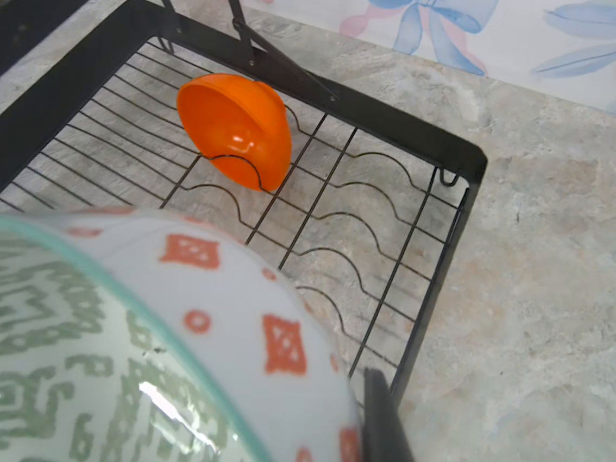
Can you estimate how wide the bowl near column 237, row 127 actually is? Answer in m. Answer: about 0.101 meters
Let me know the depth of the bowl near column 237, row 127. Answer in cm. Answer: about 34.0 centimeters
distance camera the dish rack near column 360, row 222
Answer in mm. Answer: about 355 millimeters
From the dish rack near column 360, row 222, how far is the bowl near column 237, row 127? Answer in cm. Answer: about 14.3 centimeters
